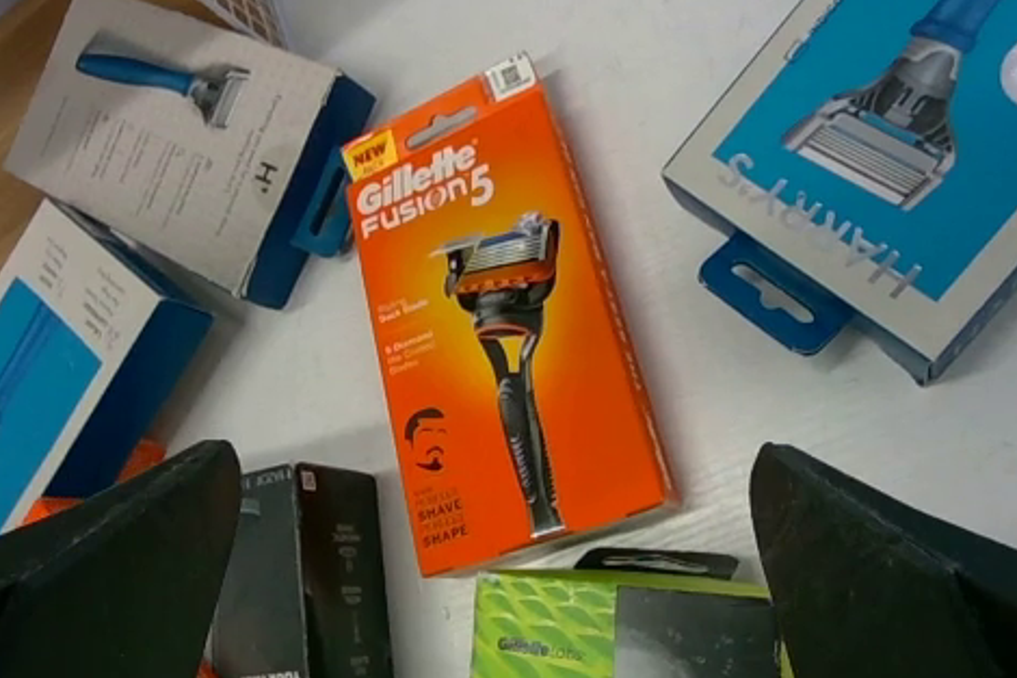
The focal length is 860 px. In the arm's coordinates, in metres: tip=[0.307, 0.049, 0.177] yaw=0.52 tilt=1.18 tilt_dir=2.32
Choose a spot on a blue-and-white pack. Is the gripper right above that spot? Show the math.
Blue-and-white pack: pixel (987, 53)
Where the gripper would land: (720, 508)
Gap right in the image ≈ 0.099 m
Gap up in the image ≈ 0.137 m
Image right, in the arm's axes = (cos(yaw), sin(yaw)) = (cos(0.52), sin(0.52)) = (0.868, 0.497)
Image up, in the arm's axes = (-sin(yaw), cos(yaw)) = (-0.497, 0.868)
Move = gap right × image right + gap up × image up = 0.099 × (0.868, 0.497) + 0.137 × (-0.497, 0.868) = (0.018, 0.168) m
Target = tip + move = (0.307, 0.049) + (0.018, 0.168) = (0.325, 0.217) m
Distance to move = √(0.018² + 0.168²) = 0.169 m
Lined up (within 0.02 m)? 0.169 ≥ 0.02, so no
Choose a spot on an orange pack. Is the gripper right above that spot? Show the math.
Orange pack: pixel (526, 440)
Where the gripper would land: (720, 508)
Gap right in the image ≈ -0.064 m
Gap up in the image ≈ 0.025 m
Image right, in the arm's axes = (cos(yaw), sin(yaw)) = (cos(0.52), sin(0.52)) = (0.868, 0.497)
Image up, in the arm's axes = (-sin(yaw), cos(yaw)) = (-0.497, 0.868)
Move = gap right × image right + gap up × image up = -0.064 × (0.868, 0.497) + 0.025 × (-0.497, 0.868) = (-0.068, -0.010) m
Target = tip + move = (0.307, 0.049) + (-0.068, -0.010) = (0.239, 0.039) m
Distance to move = √((-0.068)² + (-0.010)²) = 0.069 m
Lined up (within 0.02 m)? 0.069 ≥ 0.02, so no
